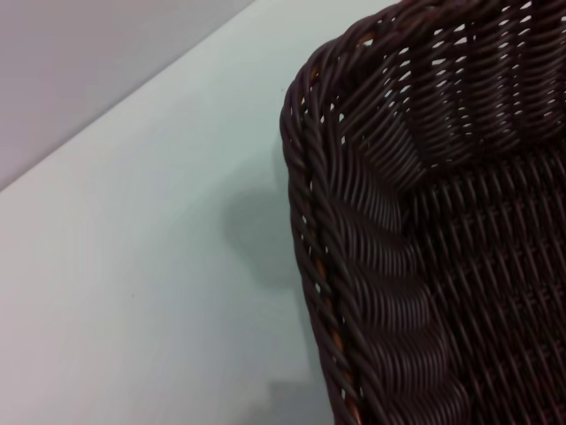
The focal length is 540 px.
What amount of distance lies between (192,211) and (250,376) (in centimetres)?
10.8

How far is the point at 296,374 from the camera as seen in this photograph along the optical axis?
0.310 meters

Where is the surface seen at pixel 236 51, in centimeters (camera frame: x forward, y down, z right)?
(36.8, -11.1, -2.8)

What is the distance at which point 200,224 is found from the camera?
0.340m

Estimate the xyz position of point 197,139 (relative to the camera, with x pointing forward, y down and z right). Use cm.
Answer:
(35.5, -5.0, -5.2)

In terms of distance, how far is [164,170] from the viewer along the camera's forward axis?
35.3 cm

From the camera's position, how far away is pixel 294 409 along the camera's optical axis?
30.4 centimetres

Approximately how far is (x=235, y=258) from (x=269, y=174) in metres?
0.057

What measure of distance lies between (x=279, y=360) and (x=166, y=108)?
18.1 centimetres

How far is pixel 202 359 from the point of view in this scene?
12.59 inches

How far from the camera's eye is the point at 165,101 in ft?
1.200

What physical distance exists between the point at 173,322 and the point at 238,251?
0.058 metres

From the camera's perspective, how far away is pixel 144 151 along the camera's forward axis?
358mm

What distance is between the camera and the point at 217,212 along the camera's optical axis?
0.340 metres

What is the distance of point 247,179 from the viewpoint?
343 mm

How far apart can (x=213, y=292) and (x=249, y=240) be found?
0.039m

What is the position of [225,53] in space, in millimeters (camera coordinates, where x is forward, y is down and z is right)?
(369, -110, -35)
